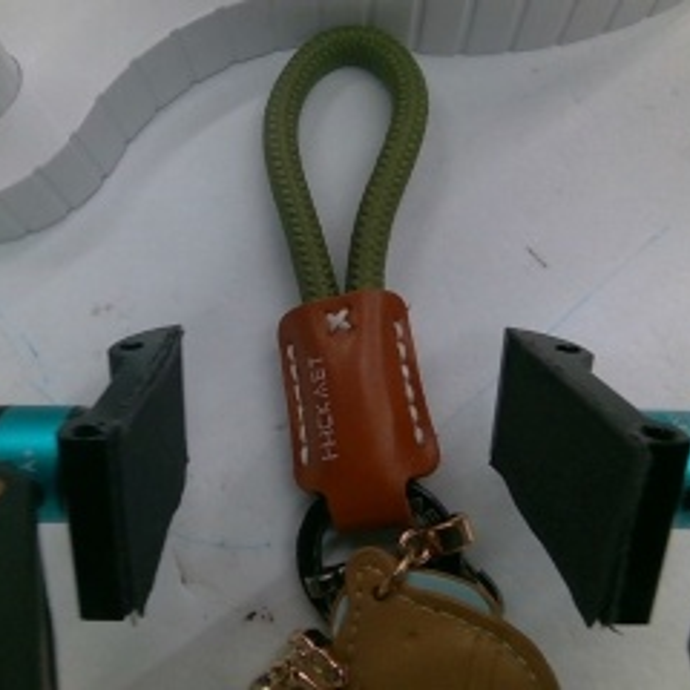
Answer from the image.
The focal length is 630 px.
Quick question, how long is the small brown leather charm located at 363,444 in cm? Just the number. 3.9
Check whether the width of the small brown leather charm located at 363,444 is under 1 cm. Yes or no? No.
